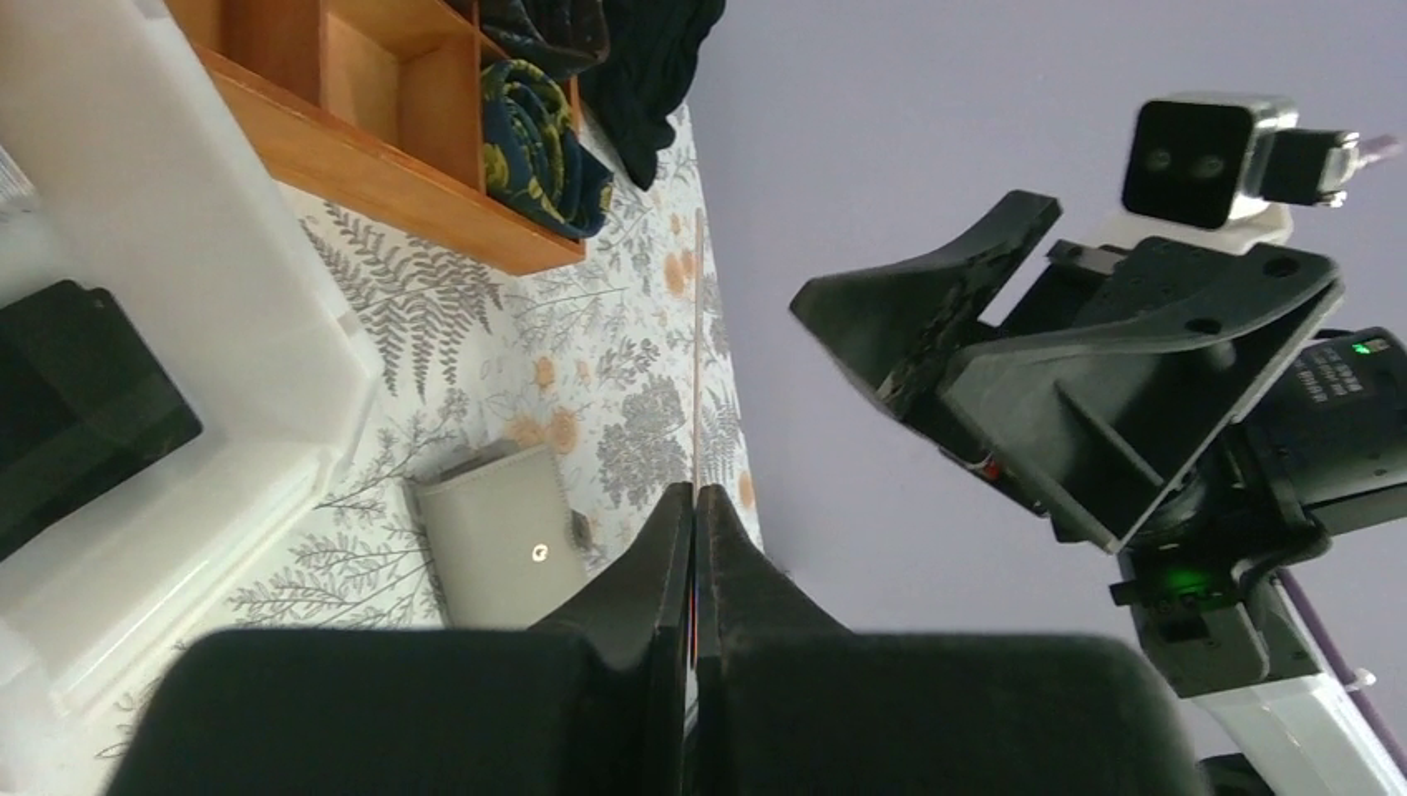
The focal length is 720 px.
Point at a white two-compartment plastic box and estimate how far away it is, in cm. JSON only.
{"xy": [163, 224], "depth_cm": 20.1}
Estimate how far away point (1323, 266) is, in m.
0.195
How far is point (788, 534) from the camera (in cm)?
83.6
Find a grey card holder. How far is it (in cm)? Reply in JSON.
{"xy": [495, 513], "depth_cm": 34.1}
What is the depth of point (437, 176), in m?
0.301
